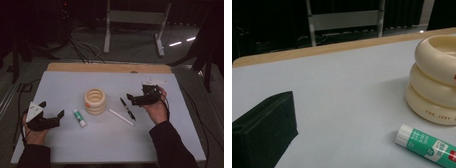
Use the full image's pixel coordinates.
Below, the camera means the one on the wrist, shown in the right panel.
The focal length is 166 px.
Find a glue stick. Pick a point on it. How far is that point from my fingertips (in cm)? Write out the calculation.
Where the fingertips would meet: pixel (374, 102), depth ≈ 11.4 cm
Glue stick: pixel (444, 153), depth ≈ 17.4 cm
Forward = object depth - fingertip depth = 17.4 - 11.4 = 6.0 cm
Right of the fingertips ≈ 7.9 cm
Down from the fingertips ≈ 5.7 cm
Distance = √(forward² + right² + down²) = √(6.0² + 7.9² + 5.7²) = 11.4 cm
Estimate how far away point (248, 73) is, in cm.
31.9
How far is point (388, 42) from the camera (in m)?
0.520
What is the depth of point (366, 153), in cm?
19.6
